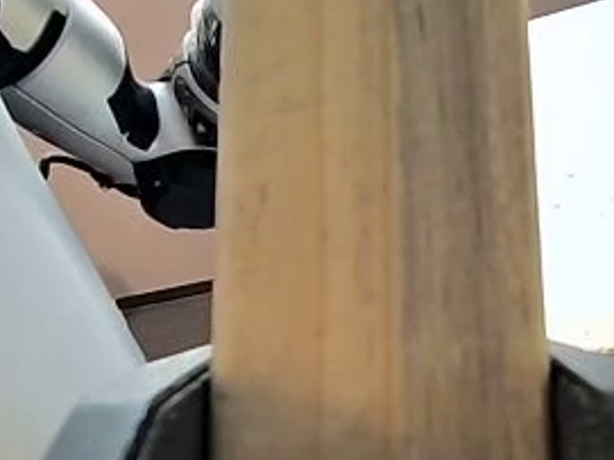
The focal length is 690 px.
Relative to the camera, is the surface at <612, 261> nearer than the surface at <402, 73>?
No

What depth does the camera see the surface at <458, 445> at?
About 0.076 metres

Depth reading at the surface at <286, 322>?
About 0.086 metres

